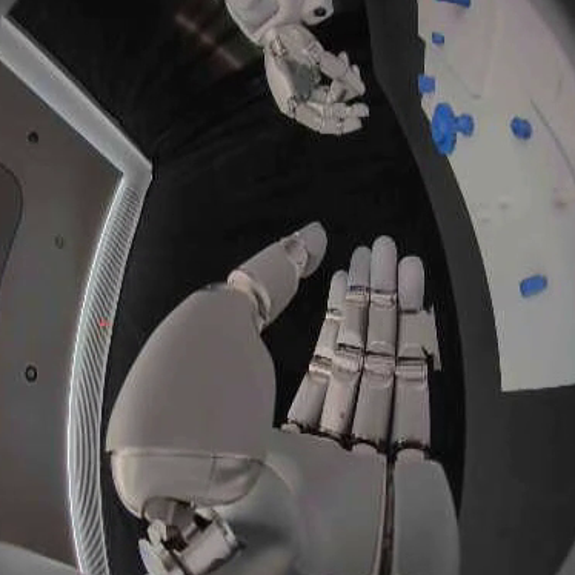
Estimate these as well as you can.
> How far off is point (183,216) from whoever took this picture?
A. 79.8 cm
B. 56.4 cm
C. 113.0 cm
C. 113.0 cm
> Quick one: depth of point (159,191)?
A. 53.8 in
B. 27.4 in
A. 53.8 in
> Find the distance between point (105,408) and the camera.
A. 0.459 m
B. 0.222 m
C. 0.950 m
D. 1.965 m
C. 0.950 m
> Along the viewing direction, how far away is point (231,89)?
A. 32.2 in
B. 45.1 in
B. 45.1 in
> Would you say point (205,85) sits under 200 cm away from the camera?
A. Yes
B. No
A. Yes
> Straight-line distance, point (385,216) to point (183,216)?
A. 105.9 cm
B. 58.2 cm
A. 105.9 cm
